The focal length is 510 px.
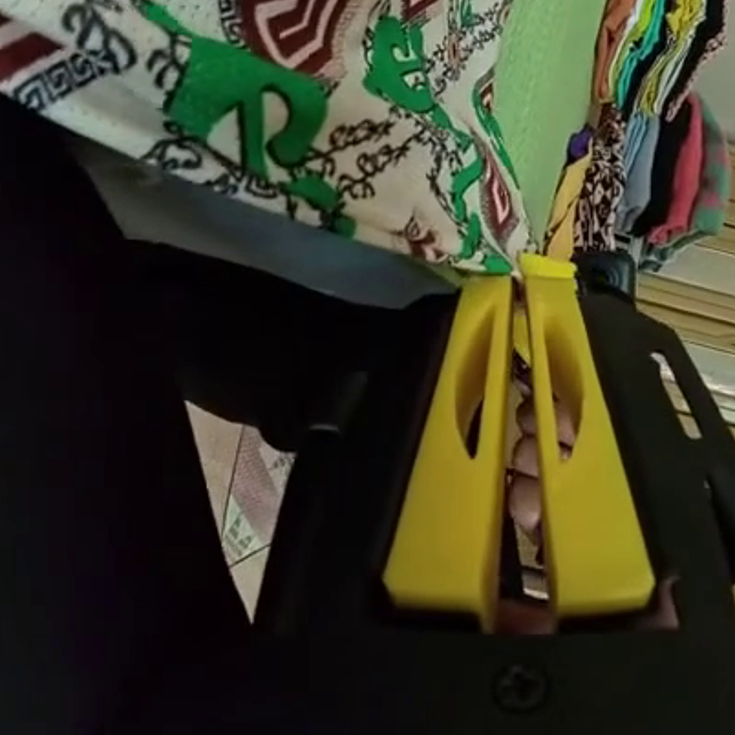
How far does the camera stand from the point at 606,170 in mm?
1030

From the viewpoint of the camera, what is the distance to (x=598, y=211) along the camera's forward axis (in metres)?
1.015

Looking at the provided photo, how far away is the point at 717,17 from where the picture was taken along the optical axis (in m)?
0.797

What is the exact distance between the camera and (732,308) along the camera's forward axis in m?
1.889

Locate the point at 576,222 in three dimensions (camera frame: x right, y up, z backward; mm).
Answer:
(457, 323, -1038)

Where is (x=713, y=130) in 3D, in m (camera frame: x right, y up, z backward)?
(1.250, 0.876, -1.451)

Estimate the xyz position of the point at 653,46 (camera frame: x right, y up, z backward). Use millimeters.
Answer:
(632, 754, -906)

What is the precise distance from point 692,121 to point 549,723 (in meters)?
2.048

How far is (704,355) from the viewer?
1944 mm

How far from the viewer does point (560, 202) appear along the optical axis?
3.224 feet

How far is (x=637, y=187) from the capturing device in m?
1.569

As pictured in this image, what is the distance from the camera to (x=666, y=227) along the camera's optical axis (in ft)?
5.371

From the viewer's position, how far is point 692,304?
197.0 centimetres
